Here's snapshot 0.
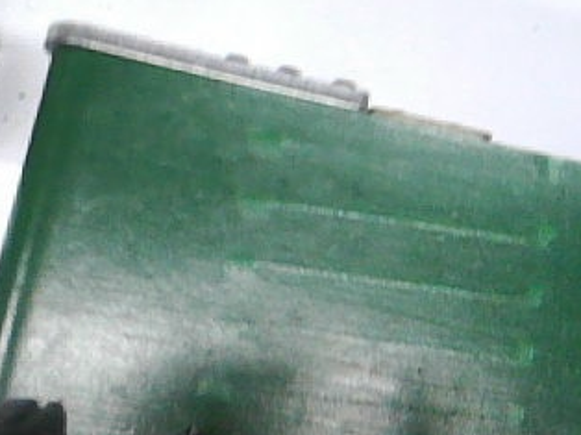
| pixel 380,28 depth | 30.7 cm |
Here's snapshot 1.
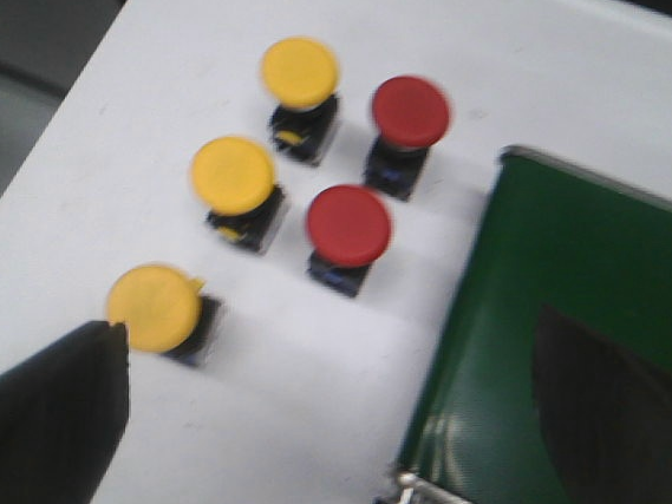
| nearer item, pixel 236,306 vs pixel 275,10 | pixel 236,306 |
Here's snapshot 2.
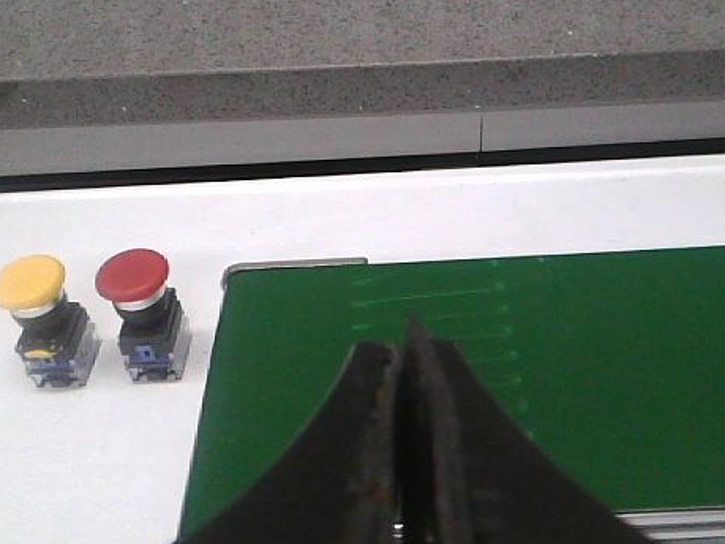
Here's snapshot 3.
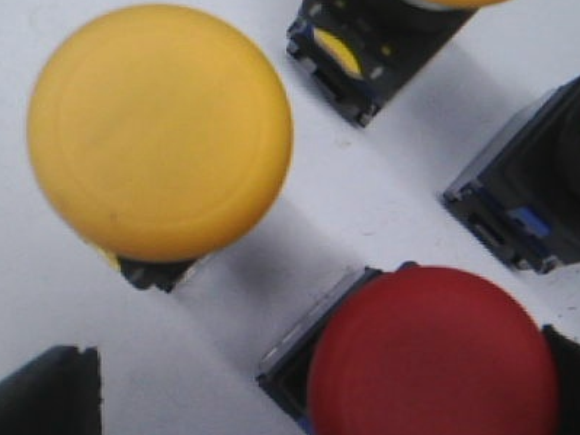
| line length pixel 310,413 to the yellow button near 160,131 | 4.7 cm |
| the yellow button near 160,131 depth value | 10.3 cm |
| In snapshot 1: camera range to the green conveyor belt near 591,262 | 25.0 cm |
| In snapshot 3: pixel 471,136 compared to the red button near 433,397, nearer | the red button near 433,397 |
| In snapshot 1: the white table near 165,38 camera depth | 35.7 cm |
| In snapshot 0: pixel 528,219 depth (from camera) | 22.5 cm |
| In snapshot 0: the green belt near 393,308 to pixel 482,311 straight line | 2.2 cm |
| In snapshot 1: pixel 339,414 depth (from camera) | 29.9 cm |
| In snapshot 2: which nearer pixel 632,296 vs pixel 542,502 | pixel 542,502 |
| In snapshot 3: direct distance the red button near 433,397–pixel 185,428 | 8.5 cm |
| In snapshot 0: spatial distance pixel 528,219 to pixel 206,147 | 8.2 cm |
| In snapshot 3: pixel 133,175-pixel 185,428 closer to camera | pixel 133,175 |
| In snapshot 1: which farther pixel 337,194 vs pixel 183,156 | pixel 183,156 |
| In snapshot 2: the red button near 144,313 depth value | 43.1 cm |
